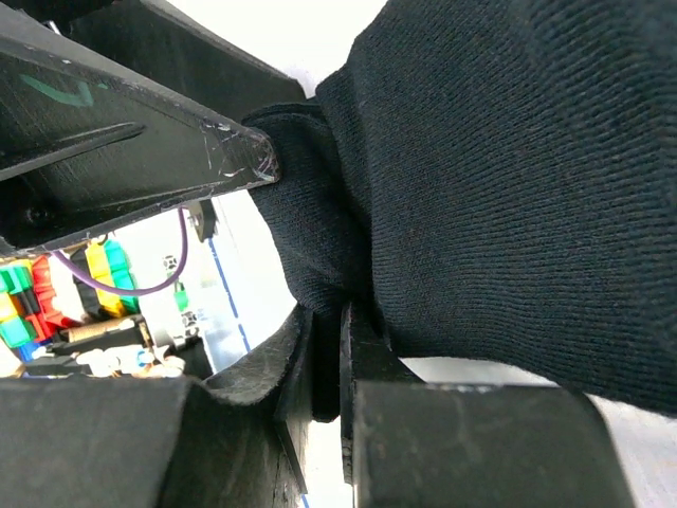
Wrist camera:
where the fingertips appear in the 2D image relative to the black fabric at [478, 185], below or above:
Below.
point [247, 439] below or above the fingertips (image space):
Below.
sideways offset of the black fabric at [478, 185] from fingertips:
Right 3.3 centimeters.
